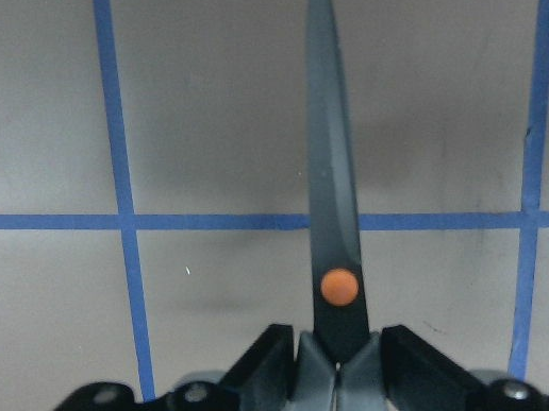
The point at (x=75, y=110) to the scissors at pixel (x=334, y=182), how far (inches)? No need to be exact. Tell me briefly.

The distance separating the point at (x=75, y=110) and the scissors at pixel (x=334, y=182) is roughly 8 inches.

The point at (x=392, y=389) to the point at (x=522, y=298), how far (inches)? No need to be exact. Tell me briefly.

The distance separating the point at (x=392, y=389) and the point at (x=522, y=298) is roughly 7 inches.

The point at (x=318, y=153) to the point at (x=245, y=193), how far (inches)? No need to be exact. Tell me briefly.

The distance separating the point at (x=318, y=153) and the point at (x=245, y=193) is roughly 6 inches.

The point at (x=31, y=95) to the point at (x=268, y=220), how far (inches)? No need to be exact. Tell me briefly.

The distance separating the point at (x=31, y=95) and the point at (x=268, y=220) is roughly 6 inches.

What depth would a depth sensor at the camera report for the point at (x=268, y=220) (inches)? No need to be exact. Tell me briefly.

The distance between the lens and the point at (x=268, y=220) is 11 inches.

